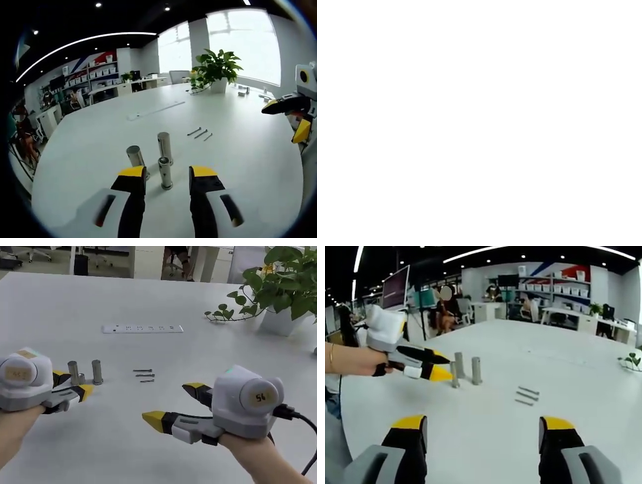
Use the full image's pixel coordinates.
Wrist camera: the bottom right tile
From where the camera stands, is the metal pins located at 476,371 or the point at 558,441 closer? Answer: the point at 558,441
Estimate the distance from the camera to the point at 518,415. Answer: 23.7 centimeters
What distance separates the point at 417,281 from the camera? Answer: 151.4 centimeters
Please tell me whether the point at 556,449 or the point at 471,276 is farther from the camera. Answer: the point at 471,276
